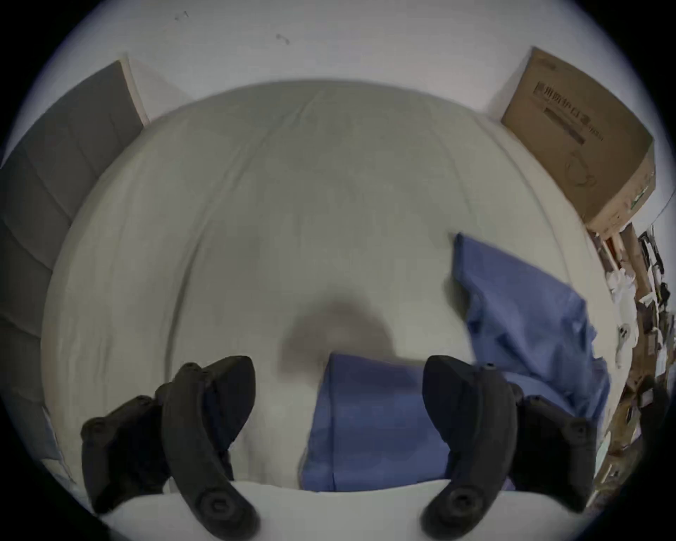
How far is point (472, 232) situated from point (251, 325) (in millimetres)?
219

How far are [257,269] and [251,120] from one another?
28.9 cm

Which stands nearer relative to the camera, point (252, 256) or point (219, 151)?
point (252, 256)

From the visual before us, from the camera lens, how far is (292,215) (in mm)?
166

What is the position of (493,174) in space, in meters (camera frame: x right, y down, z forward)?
(0.257, -0.160, 0.242)

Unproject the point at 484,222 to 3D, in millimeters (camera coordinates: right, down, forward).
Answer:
(169, -56, 187)

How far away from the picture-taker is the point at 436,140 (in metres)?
0.262

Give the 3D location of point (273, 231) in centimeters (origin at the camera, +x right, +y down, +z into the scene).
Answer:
(-5.3, -3.3, 15.8)

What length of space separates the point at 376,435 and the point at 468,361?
0.086 metres

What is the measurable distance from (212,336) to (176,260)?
81mm

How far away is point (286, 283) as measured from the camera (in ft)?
0.457

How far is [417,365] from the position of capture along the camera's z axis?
120 millimetres

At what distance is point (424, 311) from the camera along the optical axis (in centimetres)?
13.7

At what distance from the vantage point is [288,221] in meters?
0.163

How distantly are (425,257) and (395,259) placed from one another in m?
0.028

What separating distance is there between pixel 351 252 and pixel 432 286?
6.9 cm

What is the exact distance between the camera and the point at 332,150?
0.215m

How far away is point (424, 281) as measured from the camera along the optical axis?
0.148 m

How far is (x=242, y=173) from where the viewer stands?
18.9 centimetres

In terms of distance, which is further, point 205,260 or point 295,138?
point 295,138

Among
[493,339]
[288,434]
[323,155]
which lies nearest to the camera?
[288,434]

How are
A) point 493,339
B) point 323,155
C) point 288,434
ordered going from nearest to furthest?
point 288,434
point 493,339
point 323,155
